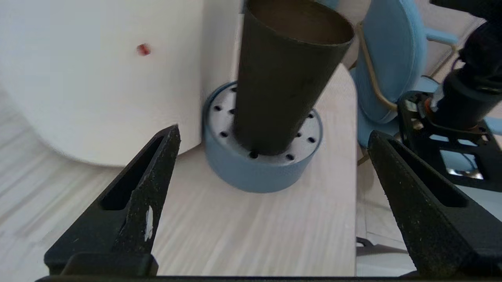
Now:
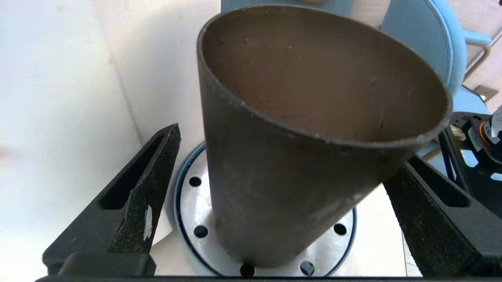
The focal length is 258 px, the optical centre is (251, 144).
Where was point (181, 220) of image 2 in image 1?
[211, 128]
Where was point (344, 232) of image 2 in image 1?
[313, 142]
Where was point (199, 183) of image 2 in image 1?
[220, 109]
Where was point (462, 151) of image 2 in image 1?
[412, 120]
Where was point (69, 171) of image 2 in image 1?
[165, 74]
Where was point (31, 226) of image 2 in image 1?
[135, 111]
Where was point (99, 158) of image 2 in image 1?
[180, 69]
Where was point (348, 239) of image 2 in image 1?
[316, 145]
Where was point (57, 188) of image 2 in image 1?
[157, 84]
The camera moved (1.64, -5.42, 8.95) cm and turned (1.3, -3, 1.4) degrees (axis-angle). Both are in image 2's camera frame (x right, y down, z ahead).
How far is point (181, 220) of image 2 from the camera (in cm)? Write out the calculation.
In image 1: (211, 128)
Lens distortion: small
Without the rotation = (211, 128) rotated by (-1.3, 3, -1.4) degrees = (224, 135)
Parallax in y = 135 - 220 = -85 px
Pixels from centre = 135 - 144 = -9 px
Depth = (focal length * move down - pixels from centre * move ahead) / parallax = (258 * (-5.42) - (-9) * 8.95) / (-85) = (-1398.36 - (-80.55)) / (-85) = -1317.81 / (-85) = 15.5 cm
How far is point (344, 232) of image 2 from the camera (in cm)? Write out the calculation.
In image 1: (313, 142)
Lens distortion: small
Without the rotation = (313, 142) rotated by (-1.3, 3, -1.4) degrees = (327, 146)
Parallax in y = 146 - 232 = -86 px
Pixels from centre = 146 - 144 = 2 px
Depth = (focal length * move down - pixels from centre * move ahead) / parallax = (258 * (-5.42) - 2 * 8.95) / (-86) = (-1398.36 - 17.9) / (-86) = -1416.26 / (-86) = 16.5 cm
